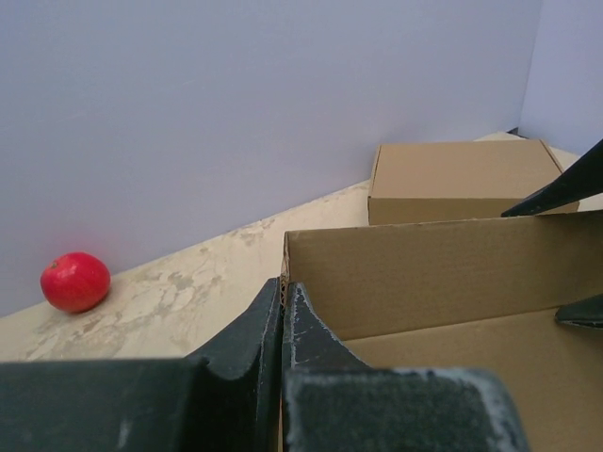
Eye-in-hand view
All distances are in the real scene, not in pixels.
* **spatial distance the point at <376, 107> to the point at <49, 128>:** 0.48 meters
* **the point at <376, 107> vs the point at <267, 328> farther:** the point at <376, 107>
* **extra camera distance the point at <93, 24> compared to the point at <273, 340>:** 0.32 meters
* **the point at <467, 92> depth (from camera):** 0.70 meters
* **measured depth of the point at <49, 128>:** 0.44 meters
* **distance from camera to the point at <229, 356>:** 0.08 meters
